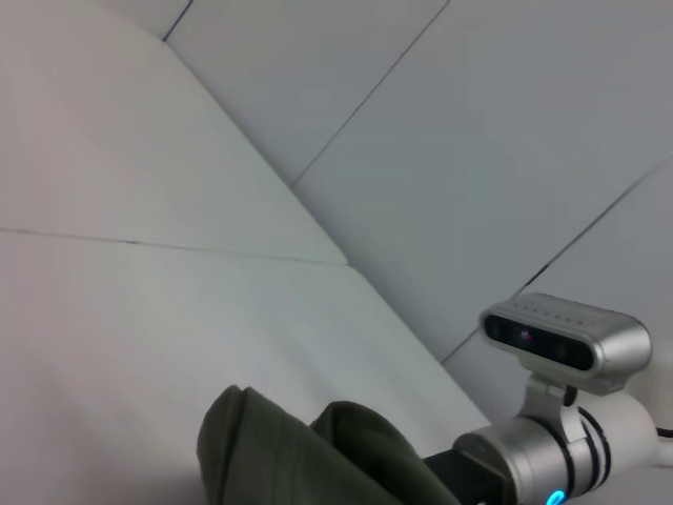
The distance from the camera to pixel (35, 302) is 44 centimetres.
Relative to the camera, pixel (310, 138) sits at a depth of 111 centimetres.
Checking pixel (390, 349) against pixel (188, 228), the one with less depth is pixel (188, 228).
